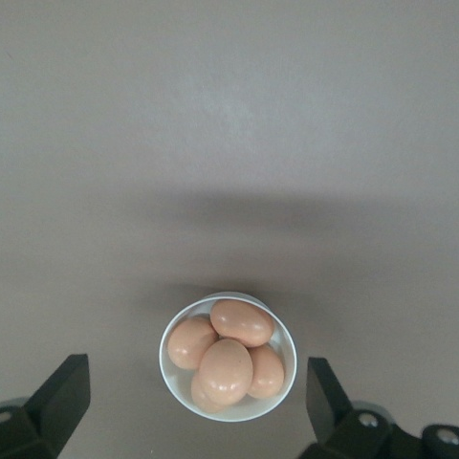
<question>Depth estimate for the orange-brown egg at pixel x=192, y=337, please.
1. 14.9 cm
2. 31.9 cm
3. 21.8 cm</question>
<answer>2</answer>
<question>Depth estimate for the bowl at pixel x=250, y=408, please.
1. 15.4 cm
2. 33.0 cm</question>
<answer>2</answer>
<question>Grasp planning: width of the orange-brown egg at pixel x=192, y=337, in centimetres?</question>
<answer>3.3 cm</answer>
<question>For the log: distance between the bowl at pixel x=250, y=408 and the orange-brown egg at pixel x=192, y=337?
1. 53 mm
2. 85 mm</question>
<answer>2</answer>
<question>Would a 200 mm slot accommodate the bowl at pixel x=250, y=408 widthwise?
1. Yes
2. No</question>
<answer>1</answer>
